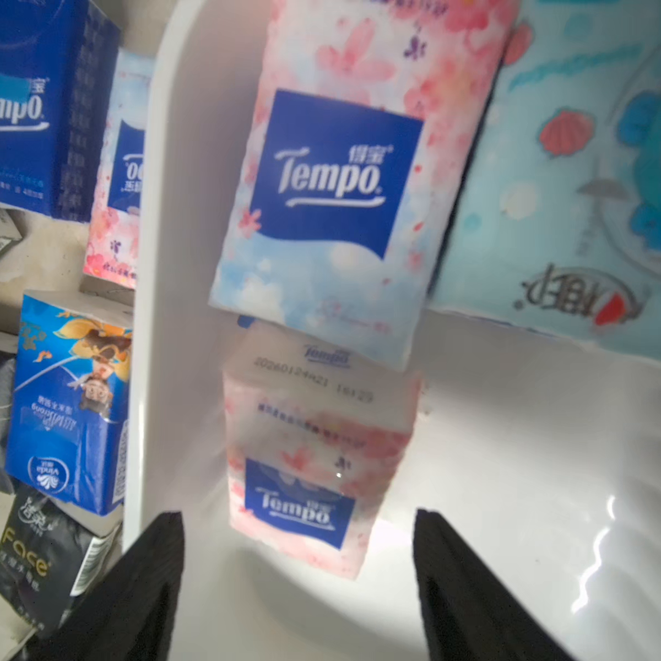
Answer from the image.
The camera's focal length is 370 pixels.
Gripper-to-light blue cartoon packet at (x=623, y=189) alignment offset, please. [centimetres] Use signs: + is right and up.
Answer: [+6.3, +7.8]
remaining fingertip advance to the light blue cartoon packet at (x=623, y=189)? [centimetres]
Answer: 1.1
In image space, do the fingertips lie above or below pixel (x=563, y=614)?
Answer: above
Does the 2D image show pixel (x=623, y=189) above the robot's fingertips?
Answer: yes
